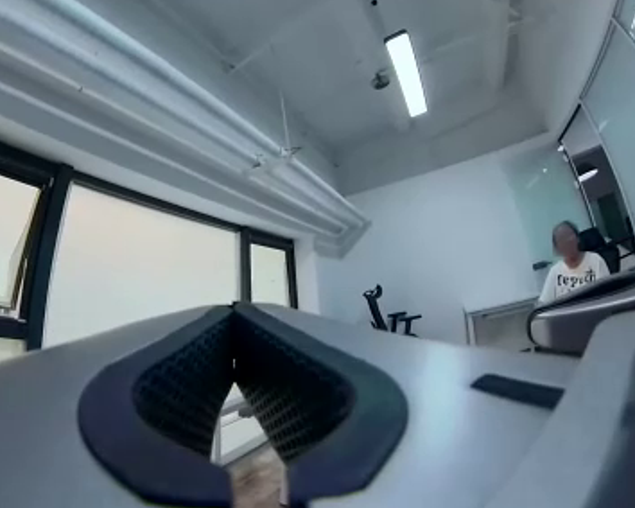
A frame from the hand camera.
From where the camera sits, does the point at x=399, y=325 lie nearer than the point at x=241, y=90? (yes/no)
No

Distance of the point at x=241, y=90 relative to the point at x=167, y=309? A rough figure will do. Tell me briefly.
About 6 feet apart.

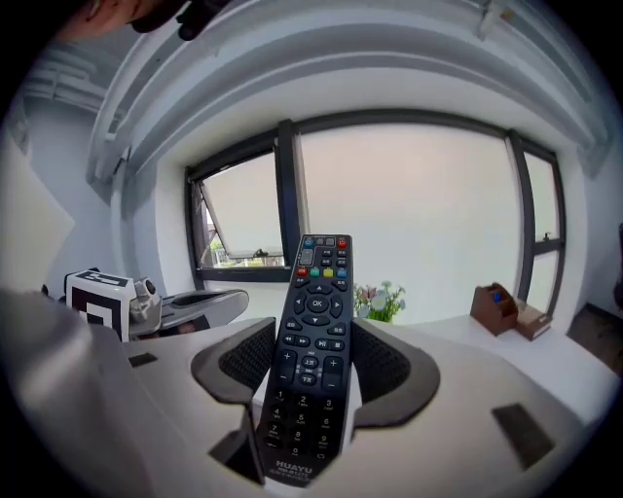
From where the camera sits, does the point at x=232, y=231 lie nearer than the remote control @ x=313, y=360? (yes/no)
No

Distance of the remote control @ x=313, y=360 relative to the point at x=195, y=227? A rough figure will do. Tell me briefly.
About 4 feet apart.

